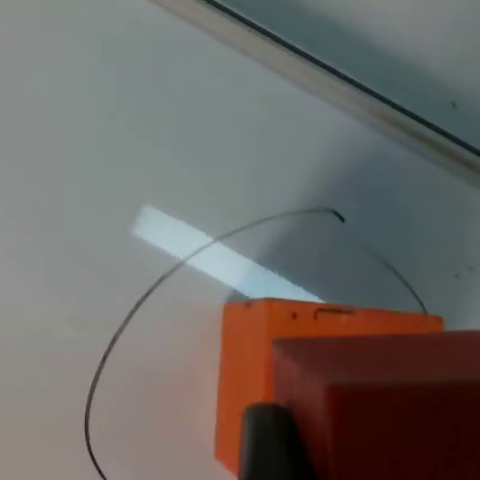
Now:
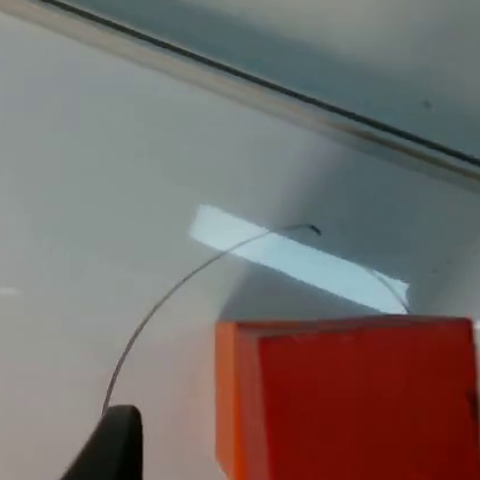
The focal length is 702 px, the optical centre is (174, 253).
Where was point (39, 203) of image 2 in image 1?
[45, 153]
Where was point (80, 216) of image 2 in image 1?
[89, 172]
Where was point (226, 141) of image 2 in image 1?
[254, 111]
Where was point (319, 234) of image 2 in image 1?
[343, 221]
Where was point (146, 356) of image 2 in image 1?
[145, 333]
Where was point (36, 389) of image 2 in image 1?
[19, 359]
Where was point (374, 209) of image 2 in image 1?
[399, 201]
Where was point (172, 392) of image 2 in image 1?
[170, 375]
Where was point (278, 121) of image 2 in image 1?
[310, 96]
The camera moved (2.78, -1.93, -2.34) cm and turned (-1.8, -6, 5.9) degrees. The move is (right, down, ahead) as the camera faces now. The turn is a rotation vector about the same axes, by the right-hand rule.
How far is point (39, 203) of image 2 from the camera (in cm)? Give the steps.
Same point in image 1: (45, 153)
Lens distortion: small
With the camera's turn undone = (45, 153) rotated by (1.8, 6, -5.9) degrees = (109, 142)
Disparity in x = 109 - 39 = 70 px
Pixels from centre = 109 - 174 = -65 px
Depth = (focal length * move right - pixels from centre * move ahead) / disparity = (702 * 2.78 - (-65) * (-2.34)) / 70 = (1951.56 - 152.1) / 70 = 1799.46 / 70 = 25.7 cm
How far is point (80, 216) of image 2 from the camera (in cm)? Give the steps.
Same point in image 1: (89, 172)
Lens distortion: small
With the camera's turn undone = (89, 172) rotated by (1.8, 6, -5.9) degrees = (154, 156)
Disparity in x = 154 - 80 = 74 px
Pixels from centre = 154 - 174 = -20 px
Depth = (focal length * move right - pixels from centre * move ahead) / disparity = (702 * 2.78 - (-20) * (-2.34)) / 74 = (1951.56 - 46.8) / 74 = 1904.76 / 74 = 25.7 cm
